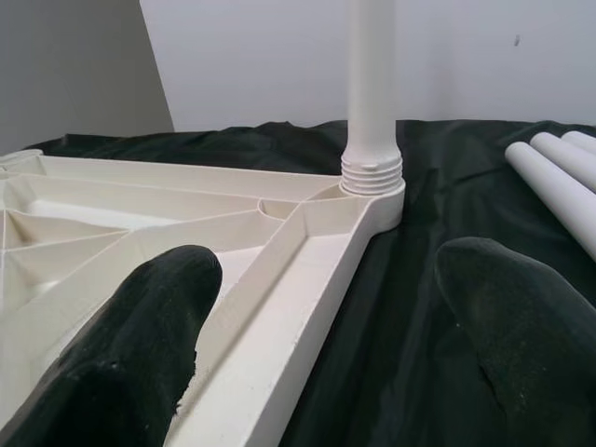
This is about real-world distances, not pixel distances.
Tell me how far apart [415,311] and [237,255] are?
0.452 ft

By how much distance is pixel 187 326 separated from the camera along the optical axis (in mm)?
78

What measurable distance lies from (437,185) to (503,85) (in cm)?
20.0

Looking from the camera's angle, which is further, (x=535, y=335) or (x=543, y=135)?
(x=543, y=135)

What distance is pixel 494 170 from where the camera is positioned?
374 millimetres

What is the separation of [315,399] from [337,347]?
0.03 m

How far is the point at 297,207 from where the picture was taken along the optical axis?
29.4 centimetres

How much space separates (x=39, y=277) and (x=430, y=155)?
38.1 centimetres

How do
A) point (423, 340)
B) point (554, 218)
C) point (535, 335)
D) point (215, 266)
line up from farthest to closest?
point (554, 218)
point (423, 340)
point (215, 266)
point (535, 335)

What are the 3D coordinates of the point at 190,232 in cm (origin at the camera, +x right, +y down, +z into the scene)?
(-8.1, 1.1, 28.5)

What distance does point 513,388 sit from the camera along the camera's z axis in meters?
0.07

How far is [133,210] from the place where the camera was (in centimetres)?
38.1

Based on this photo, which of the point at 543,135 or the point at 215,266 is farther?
the point at 543,135

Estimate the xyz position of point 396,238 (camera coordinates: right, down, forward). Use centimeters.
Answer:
(7.6, 1.6, 29.7)

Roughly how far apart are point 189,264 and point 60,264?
0.24 meters

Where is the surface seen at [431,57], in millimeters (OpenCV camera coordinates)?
(165, -200, 471)

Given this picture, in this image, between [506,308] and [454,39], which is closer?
[506,308]

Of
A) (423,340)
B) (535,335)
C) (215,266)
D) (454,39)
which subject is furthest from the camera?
(454,39)

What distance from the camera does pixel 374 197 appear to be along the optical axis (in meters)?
0.29

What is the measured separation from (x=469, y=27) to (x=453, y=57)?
3.5 centimetres

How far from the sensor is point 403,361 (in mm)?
196

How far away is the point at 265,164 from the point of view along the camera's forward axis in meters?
0.48

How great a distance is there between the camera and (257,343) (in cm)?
22.1
